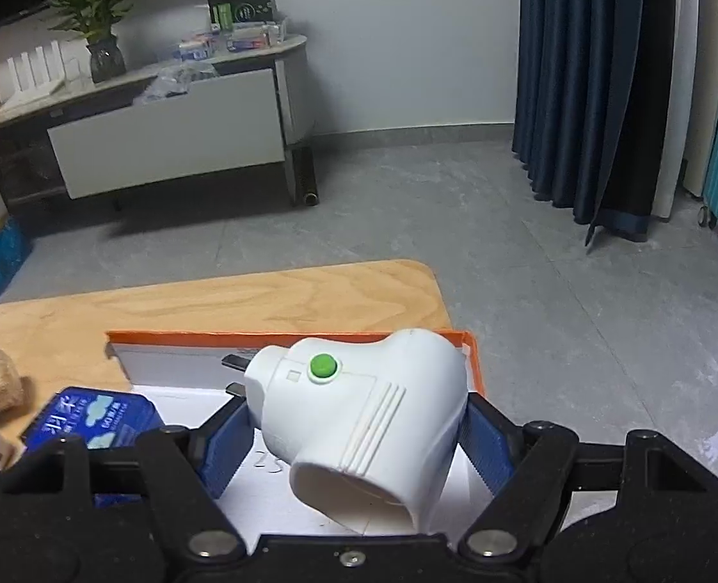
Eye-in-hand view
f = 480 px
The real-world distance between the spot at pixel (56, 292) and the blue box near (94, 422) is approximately 1158 mm.
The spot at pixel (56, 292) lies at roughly 1098 mm from the camera.
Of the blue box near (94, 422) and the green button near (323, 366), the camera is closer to the green button.
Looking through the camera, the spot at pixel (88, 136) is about 1018 mm away.
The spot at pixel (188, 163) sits 1110 mm from the camera.
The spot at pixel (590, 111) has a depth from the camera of 995 mm.
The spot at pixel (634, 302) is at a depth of 923 mm.
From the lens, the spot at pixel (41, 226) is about 1392 mm away.
